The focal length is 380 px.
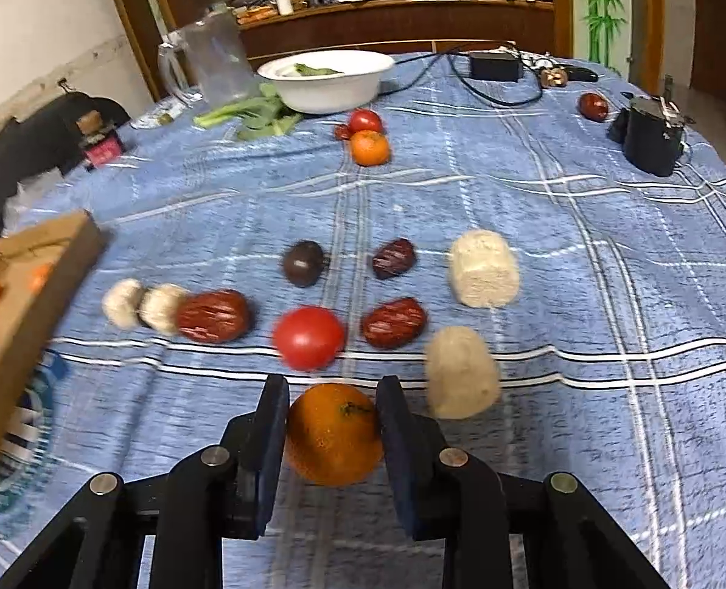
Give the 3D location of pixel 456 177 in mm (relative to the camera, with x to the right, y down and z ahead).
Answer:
(69, -85, 259)

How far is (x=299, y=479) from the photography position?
13.8 centimetres

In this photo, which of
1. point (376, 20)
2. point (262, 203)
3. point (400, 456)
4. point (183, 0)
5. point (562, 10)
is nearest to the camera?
point (400, 456)

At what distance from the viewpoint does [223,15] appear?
13.78 inches

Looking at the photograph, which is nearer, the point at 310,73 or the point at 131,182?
the point at 131,182

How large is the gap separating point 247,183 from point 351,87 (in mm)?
154

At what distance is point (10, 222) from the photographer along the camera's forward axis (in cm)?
56.7

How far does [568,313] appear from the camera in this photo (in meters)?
0.17

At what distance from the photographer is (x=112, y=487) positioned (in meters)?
0.06

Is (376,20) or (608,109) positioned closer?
(608,109)

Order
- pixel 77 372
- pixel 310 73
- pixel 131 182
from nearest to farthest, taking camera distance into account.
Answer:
1. pixel 77 372
2. pixel 131 182
3. pixel 310 73

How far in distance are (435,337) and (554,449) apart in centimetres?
7.1

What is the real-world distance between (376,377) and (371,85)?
1.045 ft

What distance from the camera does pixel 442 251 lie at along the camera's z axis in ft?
0.70

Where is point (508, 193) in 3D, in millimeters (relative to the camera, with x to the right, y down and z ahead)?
(101, -68, 236)

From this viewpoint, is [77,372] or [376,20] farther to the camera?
[376,20]

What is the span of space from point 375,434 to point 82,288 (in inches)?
10.77

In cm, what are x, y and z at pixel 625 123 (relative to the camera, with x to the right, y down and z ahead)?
(25.4, -15.8, 26.2)

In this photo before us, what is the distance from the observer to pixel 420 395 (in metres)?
0.16

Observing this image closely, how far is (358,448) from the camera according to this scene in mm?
104

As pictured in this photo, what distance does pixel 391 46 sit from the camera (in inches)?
30.96

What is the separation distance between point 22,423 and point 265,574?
20.0cm

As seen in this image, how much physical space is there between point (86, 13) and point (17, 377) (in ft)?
5.71
